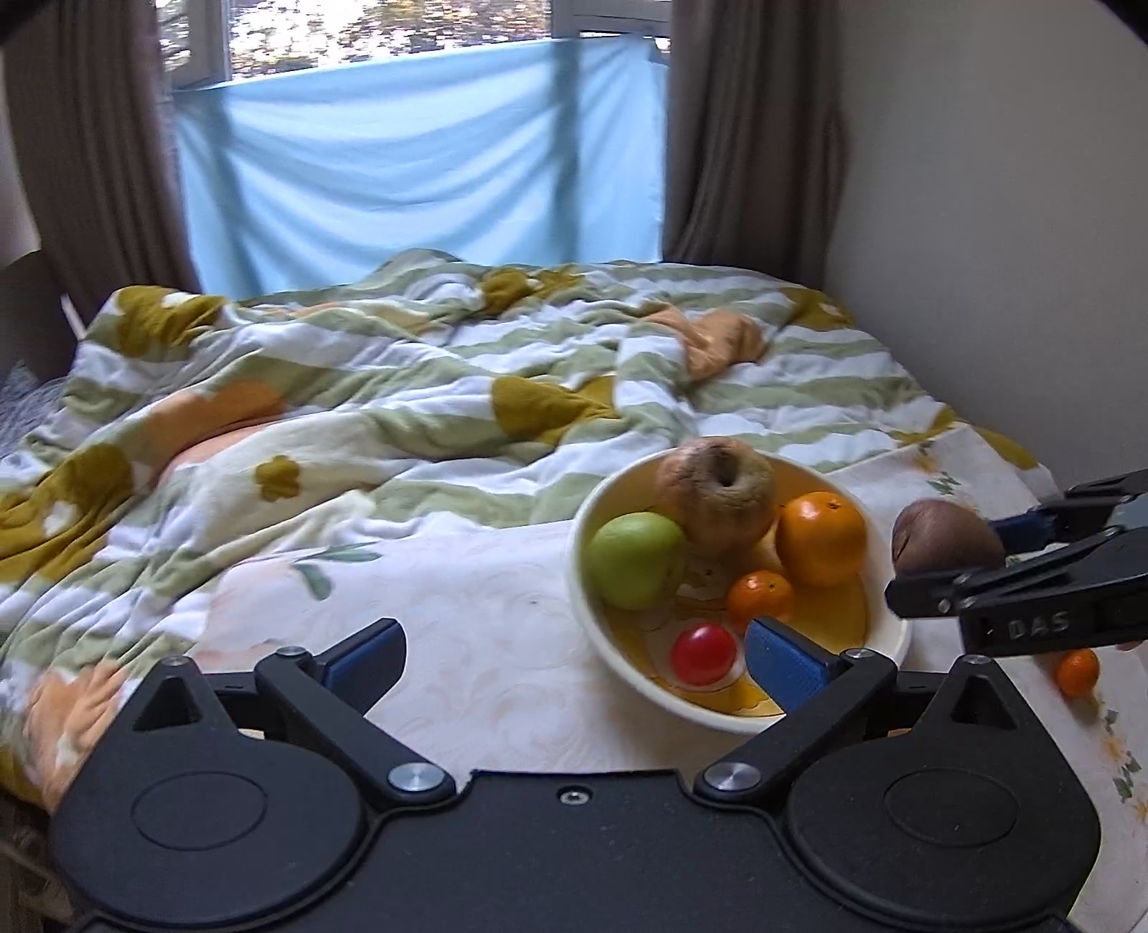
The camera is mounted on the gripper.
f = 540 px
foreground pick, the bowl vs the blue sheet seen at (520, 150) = The bowl.
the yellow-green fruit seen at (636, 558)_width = 5.2 centimeters.
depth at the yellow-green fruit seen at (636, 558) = 26.1 centimeters.
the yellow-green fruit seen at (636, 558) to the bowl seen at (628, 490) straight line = 7.7 centimeters.
